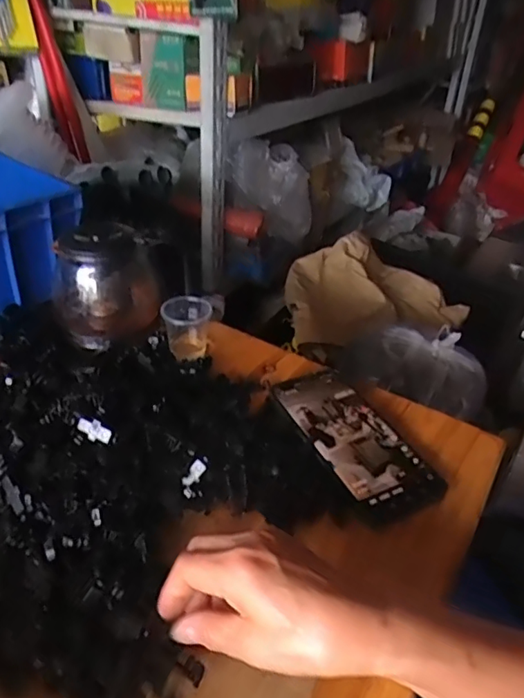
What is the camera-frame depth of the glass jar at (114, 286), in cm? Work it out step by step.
Edge pixels: (105, 221), (105, 350)
Actual size across the view ≈ 13.3 cm
Size in pixels = 350 - 221 = 129 px
Focal length ≈ 540 px
Distance = focal length · actual size / size in pixels = 540 · 13.3 / 129 = 55.7 cm
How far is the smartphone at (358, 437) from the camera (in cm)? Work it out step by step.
Edge pixels: (288, 380), (416, 511)
Actual size across the view ≈ 15.7 cm
Size in pixels = √((416 - 288)² + (511 - 380)²) = 183 px
Distance = focal length · actual size / size in pixels = 540 · 15.7 / 183 = 46.3 cm
